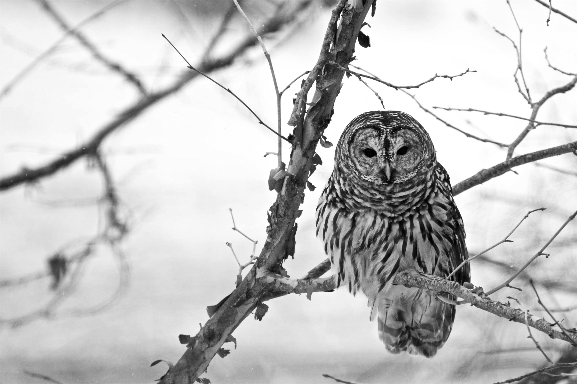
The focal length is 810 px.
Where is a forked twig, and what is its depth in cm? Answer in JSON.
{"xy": [494, 245], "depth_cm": 112.3}
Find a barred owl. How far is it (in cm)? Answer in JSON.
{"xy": [392, 226], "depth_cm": 147.0}
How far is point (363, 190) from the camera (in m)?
1.469
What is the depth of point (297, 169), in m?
1.332
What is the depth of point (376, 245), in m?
1.485
